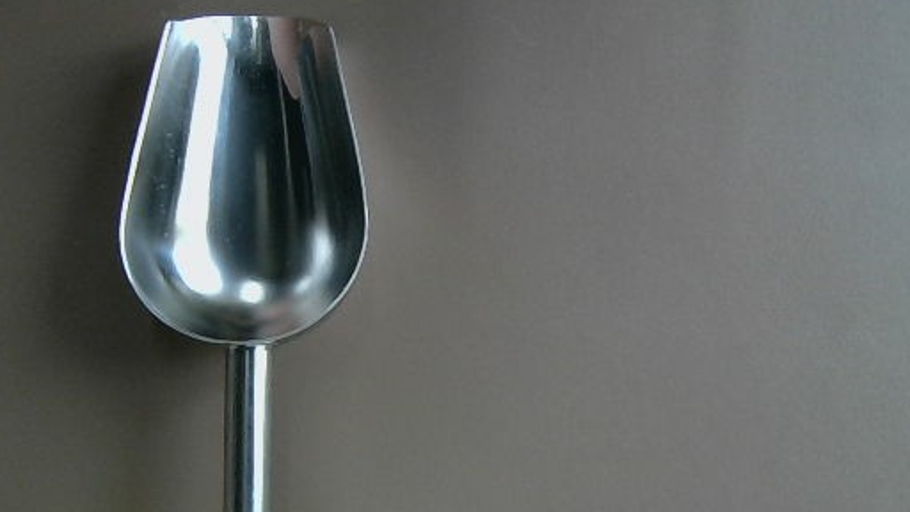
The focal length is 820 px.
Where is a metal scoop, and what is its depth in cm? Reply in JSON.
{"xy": [244, 226], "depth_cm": 35.0}
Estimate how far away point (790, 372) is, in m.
0.388
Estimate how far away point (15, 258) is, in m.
0.362
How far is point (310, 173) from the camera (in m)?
0.349
